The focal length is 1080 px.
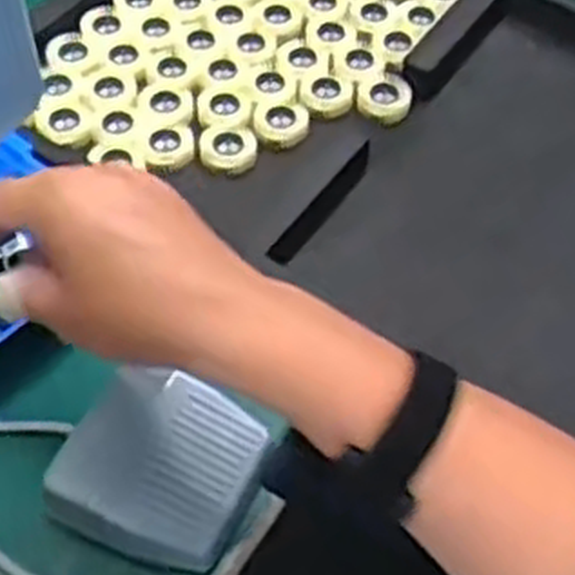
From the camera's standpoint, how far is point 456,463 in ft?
1.290

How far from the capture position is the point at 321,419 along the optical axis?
39.7cm

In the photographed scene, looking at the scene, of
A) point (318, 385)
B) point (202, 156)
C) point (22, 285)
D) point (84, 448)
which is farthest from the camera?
point (202, 156)

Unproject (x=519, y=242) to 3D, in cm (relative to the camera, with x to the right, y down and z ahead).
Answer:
(12.9, -2.5, 59.2)

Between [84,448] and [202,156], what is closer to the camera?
[84,448]

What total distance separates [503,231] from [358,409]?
0.242m

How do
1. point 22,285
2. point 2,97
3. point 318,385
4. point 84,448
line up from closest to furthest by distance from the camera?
point 2,97
point 318,385
point 22,285
point 84,448

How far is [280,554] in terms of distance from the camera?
1.321m

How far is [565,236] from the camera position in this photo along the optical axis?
58.9cm

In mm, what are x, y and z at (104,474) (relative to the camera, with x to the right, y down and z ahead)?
(-81, 83, 489)

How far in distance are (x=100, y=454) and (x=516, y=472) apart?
19.4cm

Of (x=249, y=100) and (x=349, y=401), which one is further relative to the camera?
(x=249, y=100)

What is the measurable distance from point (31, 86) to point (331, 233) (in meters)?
0.337

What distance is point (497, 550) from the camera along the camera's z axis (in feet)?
1.308

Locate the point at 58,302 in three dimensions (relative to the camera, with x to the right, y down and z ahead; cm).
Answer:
(-8.7, 0.5, 41.5)

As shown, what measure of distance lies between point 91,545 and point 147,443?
52 millimetres

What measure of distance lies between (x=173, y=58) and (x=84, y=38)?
5.7 cm

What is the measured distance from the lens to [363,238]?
592mm

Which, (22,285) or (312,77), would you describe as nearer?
(22,285)

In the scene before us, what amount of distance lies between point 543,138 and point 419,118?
7.6cm

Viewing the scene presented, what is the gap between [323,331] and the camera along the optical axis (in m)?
0.396

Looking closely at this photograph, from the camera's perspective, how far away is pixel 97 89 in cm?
64.3

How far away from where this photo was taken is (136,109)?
63.6cm
